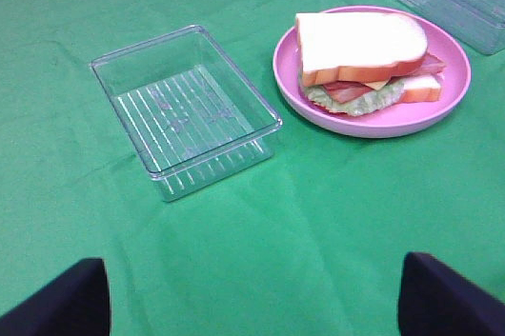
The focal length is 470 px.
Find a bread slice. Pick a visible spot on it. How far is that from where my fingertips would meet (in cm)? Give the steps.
Where the fingertips would meet: pixel (252, 288), depth ≈ 12.1 cm
Bread slice: pixel (363, 47), depth ≈ 49.3 cm
Forward = object depth − fingertip depth = 49.3 − 12.1 = 37.2 cm
Right of the fingertips ≈ 11.6 cm
Down from the fingertips ≈ -15.5 cm
Distance = √(forward² + right² + down²) = √(37.2² + 11.6² + (-15.5)²) = 41.9 cm
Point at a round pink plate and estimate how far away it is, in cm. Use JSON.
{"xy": [399, 119], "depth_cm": 49.1}
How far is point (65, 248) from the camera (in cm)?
41.1
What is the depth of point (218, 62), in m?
0.518
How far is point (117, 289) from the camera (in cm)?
38.3
